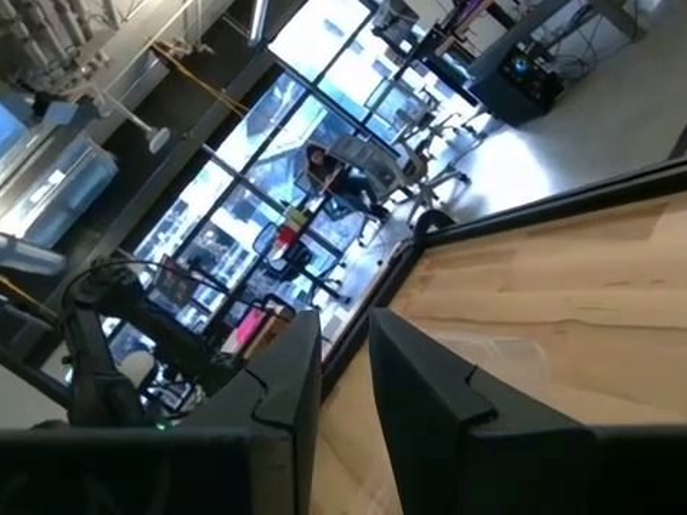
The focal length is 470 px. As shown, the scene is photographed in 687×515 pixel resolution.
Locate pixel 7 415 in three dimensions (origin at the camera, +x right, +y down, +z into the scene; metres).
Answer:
(-2.323, 1.097, 3.055)

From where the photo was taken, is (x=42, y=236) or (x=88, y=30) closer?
(x=88, y=30)

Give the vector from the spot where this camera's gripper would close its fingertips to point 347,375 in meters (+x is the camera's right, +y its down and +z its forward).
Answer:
(0.001, 0.170, 0.638)

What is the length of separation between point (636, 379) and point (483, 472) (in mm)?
310

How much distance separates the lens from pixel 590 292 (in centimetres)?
40.3

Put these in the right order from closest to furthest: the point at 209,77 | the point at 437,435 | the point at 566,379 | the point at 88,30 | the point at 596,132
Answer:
the point at 437,435 < the point at 566,379 < the point at 596,132 < the point at 88,30 < the point at 209,77

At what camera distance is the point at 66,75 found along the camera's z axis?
10.148ft

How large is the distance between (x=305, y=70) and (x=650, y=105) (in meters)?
2.80

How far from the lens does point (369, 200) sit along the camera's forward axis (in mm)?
4130

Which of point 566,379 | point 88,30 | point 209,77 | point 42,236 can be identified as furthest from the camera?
point 209,77

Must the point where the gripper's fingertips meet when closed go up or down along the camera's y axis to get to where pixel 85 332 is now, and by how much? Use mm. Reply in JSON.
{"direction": "down", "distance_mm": 79}

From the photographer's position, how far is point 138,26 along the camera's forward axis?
11.209 feet

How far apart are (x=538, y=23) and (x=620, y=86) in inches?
30.63

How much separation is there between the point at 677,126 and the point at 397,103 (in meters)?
2.53

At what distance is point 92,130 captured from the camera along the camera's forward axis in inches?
151.72

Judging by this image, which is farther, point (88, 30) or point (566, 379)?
point (88, 30)

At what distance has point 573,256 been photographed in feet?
1.50

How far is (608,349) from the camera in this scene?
13.66 inches

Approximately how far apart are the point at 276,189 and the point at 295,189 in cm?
16.6

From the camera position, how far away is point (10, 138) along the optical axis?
8.696 feet

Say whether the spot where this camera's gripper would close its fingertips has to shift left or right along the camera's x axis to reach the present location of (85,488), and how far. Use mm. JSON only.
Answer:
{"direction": "left", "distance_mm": 22}

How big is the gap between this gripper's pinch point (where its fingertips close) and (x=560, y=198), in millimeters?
476

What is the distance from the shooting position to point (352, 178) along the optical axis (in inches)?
160.63

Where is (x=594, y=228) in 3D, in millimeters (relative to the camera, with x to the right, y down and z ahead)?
(238, -28, 460)

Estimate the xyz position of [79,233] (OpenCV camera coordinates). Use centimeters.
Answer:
(-231.2, -20.7, 392.1)

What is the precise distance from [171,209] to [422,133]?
2.33 metres

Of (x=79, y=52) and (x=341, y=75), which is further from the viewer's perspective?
(x=341, y=75)
